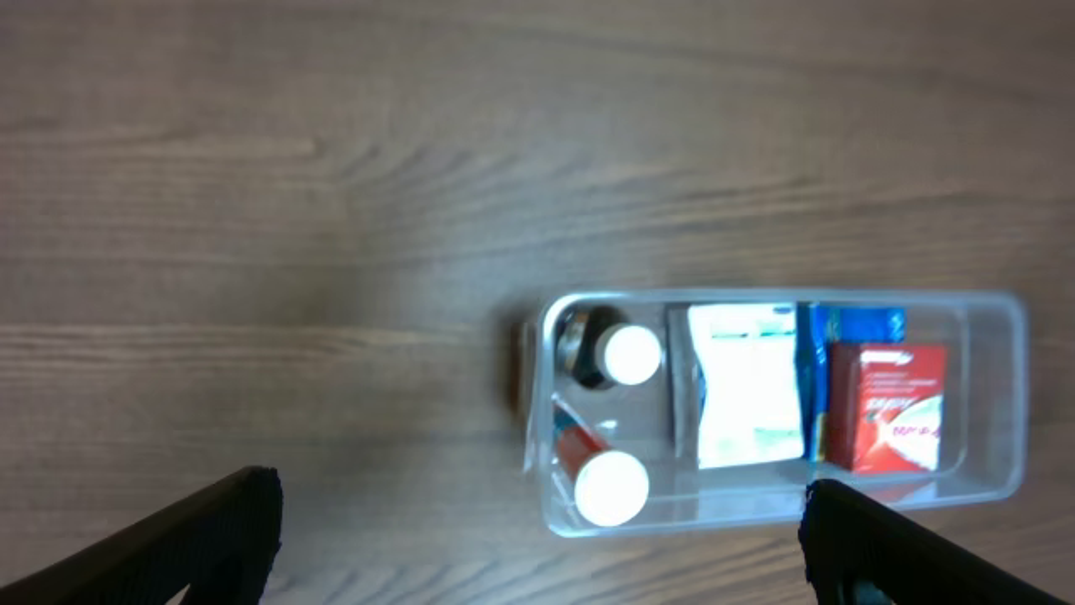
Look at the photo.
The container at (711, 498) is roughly 139 millimeters across.
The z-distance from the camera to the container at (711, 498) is 332 millimeters.
